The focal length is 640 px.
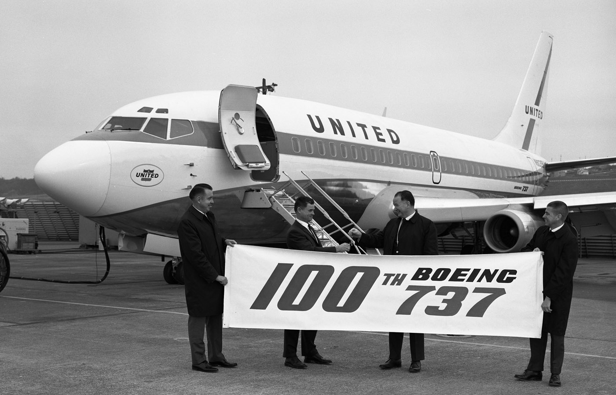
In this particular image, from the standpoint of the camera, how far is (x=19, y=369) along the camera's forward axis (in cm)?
580

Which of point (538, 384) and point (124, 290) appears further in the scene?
point (124, 290)

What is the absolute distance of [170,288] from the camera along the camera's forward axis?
1324cm

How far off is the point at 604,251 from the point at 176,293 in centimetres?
2260

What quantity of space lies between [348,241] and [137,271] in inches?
297

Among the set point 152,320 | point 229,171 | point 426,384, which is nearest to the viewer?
point 426,384

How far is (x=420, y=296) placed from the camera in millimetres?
6344

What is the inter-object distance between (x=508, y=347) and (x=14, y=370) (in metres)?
5.17

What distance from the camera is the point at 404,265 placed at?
6.38 m

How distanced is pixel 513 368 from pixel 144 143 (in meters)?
7.31

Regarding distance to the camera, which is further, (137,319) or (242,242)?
(242,242)

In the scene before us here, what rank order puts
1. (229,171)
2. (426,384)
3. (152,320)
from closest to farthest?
(426,384)
(152,320)
(229,171)

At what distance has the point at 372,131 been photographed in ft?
49.9

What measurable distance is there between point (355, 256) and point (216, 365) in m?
1.73

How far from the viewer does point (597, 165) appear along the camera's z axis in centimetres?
2062

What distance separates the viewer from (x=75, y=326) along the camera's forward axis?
819cm

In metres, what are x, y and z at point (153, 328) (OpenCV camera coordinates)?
(-1.97, 1.67, 8.17)

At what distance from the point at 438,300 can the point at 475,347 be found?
133 cm

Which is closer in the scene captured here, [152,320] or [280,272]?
[280,272]

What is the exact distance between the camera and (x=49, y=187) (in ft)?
34.0

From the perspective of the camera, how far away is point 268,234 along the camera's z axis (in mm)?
12883

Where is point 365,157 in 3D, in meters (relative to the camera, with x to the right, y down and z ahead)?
(1.31, -0.91, 14.51)

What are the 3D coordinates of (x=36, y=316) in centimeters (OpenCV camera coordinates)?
(-382, 168, 902)
